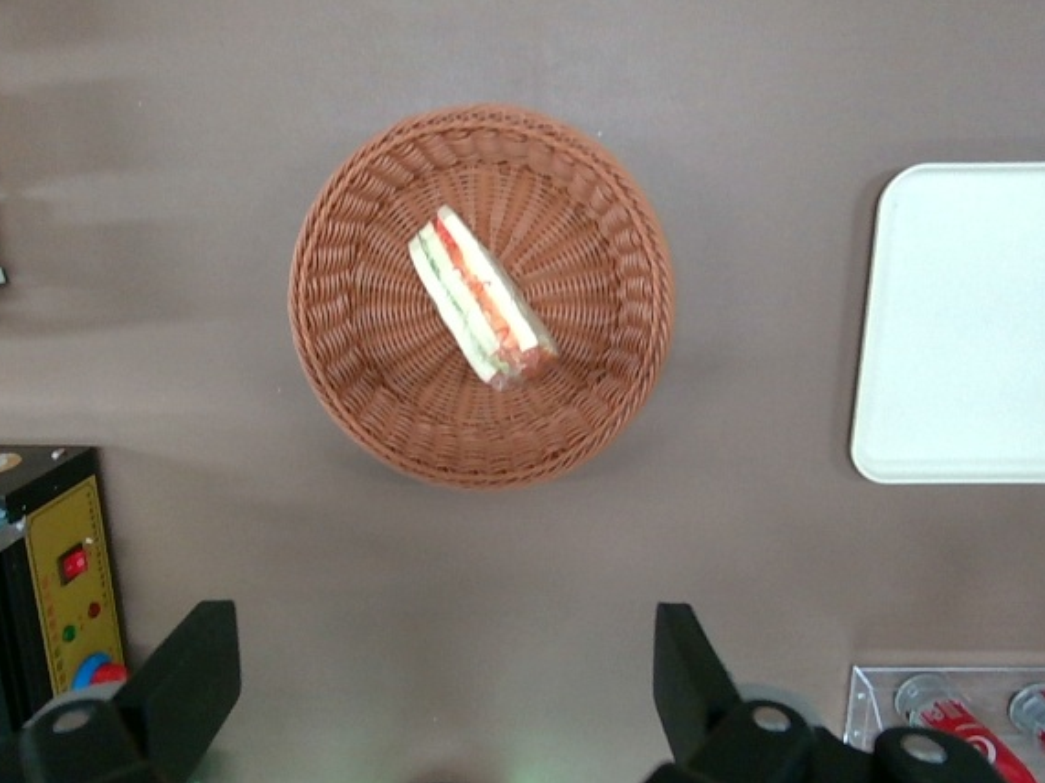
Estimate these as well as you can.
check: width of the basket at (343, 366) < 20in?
yep

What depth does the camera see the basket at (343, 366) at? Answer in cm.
57.7

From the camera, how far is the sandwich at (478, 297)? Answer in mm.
494

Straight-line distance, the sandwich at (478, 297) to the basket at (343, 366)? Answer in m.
0.147

